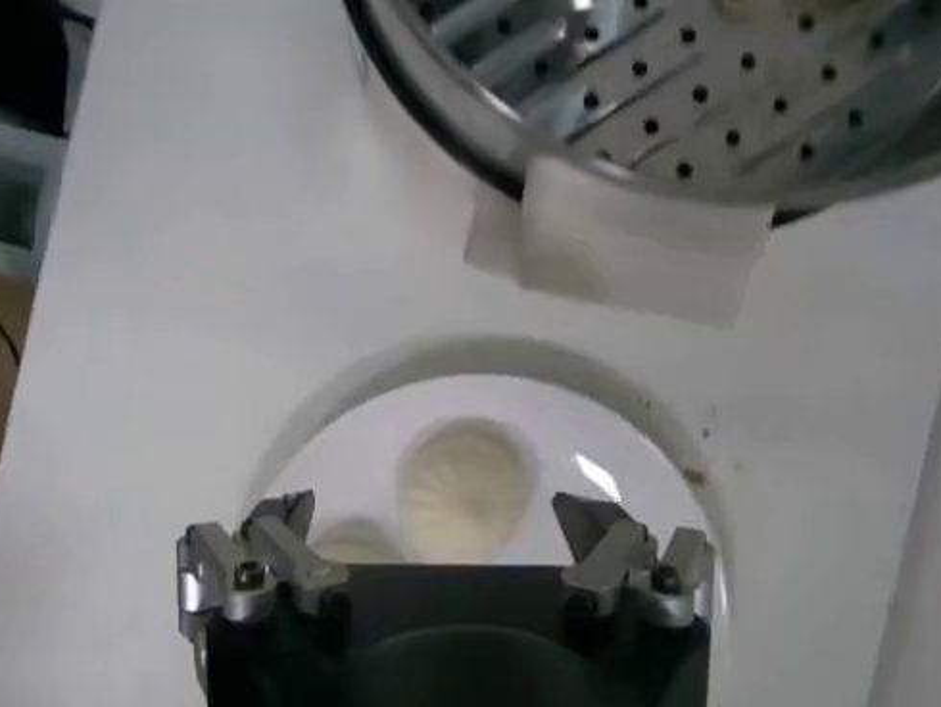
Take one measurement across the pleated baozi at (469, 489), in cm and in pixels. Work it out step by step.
True size ~ 8.5 cm
Edge pixels: (396, 489), (530, 489)
Size in pixels = 530 - 396 = 134 px
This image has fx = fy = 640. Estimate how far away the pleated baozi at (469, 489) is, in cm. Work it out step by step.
Depth = focal length * true size / size in pixels = 640 * 8.5 / 134 = 40.6 cm
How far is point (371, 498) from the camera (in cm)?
40.1
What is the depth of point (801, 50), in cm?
26.5
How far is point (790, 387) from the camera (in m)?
0.415
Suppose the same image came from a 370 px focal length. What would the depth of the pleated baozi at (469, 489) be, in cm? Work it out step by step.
Depth = focal length * true size / size in pixels = 370 * 8.5 / 134 = 23.5 cm
